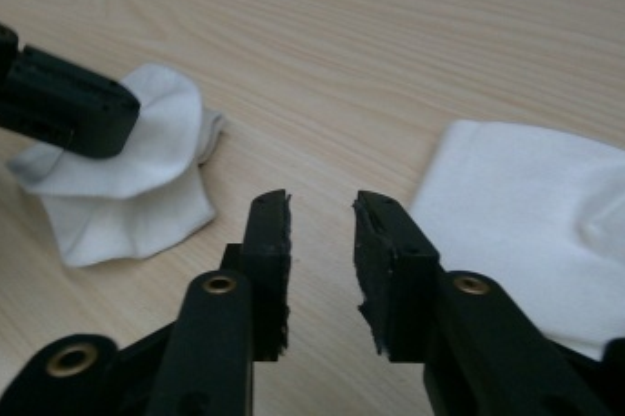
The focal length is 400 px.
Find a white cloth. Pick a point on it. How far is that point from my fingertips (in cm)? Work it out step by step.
Where the fingertips would meet: pixel (317, 228), depth ≈ 11.2 cm
White cloth: pixel (128, 204), depth ≈ 15.8 cm
Ahead = object depth - fingertip depth = 15.8 - 11.2 = 4.6 cm
Right of the fingertips ≈ -7.2 cm
Down from the fingertips ≈ -0.6 cm
Distance = √(ahead² + right² + down²) = √(4.6² + (-7.2)² + (-0.6)²) = 8.6 cm
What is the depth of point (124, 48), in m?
0.247
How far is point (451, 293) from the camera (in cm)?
6.7
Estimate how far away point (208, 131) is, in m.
0.180
